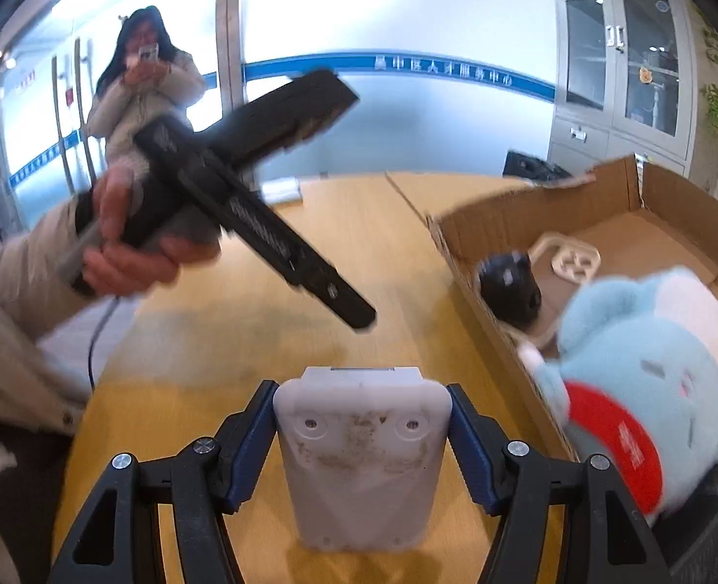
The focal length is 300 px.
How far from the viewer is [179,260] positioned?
157 mm

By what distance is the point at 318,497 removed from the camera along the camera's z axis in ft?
0.32

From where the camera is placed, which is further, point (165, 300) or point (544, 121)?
point (544, 121)

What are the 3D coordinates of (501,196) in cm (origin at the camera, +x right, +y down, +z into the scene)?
(15.3, -10.3, 28.6)

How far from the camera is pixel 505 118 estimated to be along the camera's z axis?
121.0 cm

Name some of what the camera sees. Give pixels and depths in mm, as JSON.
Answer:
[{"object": "white stand", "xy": [361, 467], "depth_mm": 95}]

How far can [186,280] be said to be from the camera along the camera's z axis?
33.6 cm

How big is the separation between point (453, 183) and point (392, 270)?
1.332 ft

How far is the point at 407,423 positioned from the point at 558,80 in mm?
1768

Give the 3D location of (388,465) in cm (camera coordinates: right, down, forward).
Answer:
(1.1, 6.2, 9.5)

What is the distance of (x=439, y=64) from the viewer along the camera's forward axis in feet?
3.43

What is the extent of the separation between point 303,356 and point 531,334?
192mm

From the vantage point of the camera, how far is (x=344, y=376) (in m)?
0.10

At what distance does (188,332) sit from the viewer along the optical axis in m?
0.26

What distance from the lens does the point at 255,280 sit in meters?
0.33

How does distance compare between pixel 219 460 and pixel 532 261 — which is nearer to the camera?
pixel 219 460

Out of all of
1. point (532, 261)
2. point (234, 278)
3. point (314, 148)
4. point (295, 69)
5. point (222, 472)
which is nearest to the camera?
point (222, 472)

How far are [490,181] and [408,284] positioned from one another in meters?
0.53
